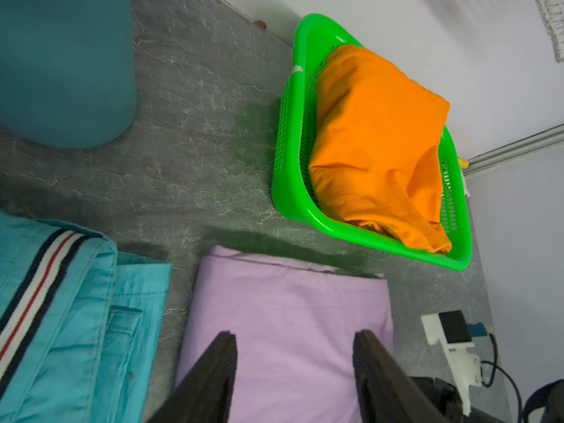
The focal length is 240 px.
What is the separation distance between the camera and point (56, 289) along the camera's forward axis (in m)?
0.154

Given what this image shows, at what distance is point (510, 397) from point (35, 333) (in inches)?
34.56

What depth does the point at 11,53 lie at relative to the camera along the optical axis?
0.124 metres

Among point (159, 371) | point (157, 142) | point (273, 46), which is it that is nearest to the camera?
point (159, 371)

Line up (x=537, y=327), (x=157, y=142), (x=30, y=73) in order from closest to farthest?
(x=30, y=73) → (x=157, y=142) → (x=537, y=327)

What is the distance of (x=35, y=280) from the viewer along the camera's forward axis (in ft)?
0.494

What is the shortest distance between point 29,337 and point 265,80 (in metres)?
0.349

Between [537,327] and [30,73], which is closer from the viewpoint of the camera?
[30,73]

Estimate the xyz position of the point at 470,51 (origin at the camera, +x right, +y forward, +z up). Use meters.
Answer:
(0.348, 0.420, 0.275)

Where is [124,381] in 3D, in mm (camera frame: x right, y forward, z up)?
(-114, 177, -115)

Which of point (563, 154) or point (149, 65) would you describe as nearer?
point (149, 65)

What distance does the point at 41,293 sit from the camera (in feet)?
0.497

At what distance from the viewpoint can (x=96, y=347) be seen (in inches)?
6.53

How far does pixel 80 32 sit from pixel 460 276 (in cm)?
73.0

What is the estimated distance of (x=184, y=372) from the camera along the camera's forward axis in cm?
20.6

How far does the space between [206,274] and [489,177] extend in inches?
32.29

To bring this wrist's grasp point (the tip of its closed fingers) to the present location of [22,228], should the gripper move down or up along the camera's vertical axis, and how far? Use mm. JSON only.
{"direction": "up", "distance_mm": 39}

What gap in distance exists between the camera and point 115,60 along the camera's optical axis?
15.0cm

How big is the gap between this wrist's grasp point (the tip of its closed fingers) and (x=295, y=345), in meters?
0.198

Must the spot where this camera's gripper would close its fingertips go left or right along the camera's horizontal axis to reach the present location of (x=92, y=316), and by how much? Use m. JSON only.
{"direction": "left", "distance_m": 0.133}

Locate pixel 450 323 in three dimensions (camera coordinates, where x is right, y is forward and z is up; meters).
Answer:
(0.188, 0.259, -0.116)

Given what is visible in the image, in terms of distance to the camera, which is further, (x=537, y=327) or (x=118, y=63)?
(x=537, y=327)

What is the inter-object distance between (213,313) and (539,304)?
753 millimetres

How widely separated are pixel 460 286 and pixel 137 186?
673 mm

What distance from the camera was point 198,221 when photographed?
9.96 inches

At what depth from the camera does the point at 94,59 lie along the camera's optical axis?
139 mm

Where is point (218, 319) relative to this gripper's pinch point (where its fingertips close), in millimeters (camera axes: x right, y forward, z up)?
(-63, 133, -47)
